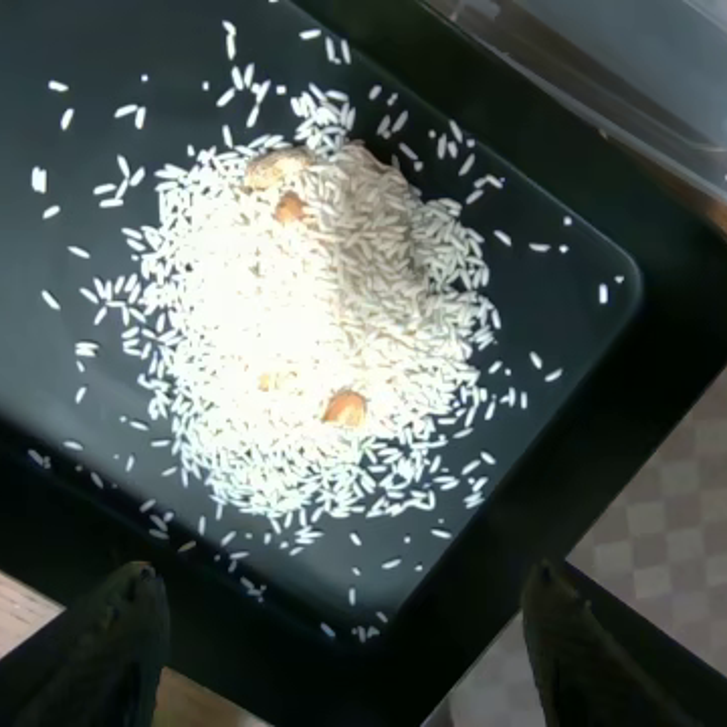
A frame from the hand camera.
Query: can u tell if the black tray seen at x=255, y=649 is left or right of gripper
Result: left
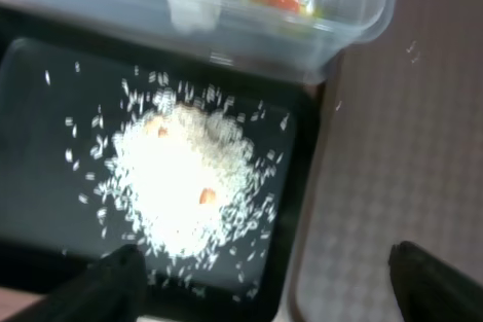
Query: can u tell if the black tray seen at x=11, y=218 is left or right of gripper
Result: left
